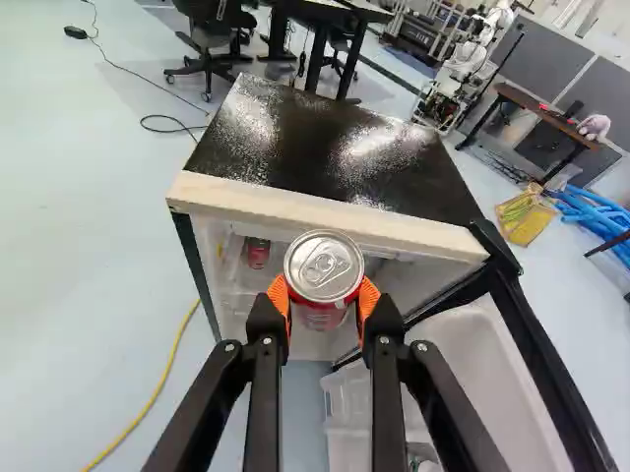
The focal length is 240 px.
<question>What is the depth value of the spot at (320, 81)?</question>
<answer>271 cm</answer>
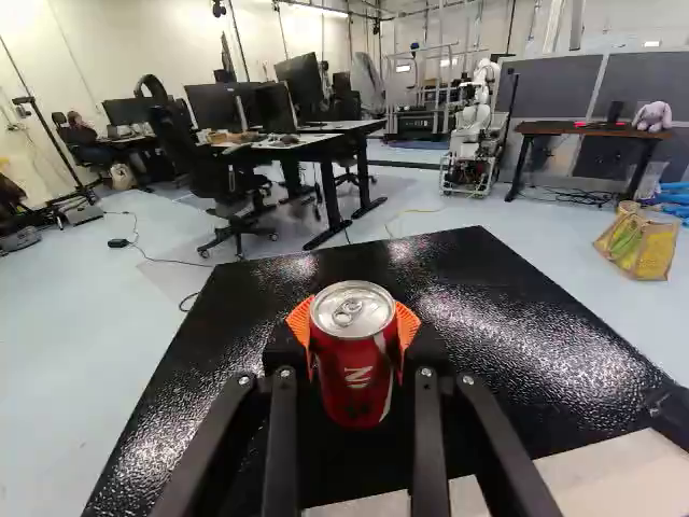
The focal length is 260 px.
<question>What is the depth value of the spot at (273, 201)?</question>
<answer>315 cm</answer>
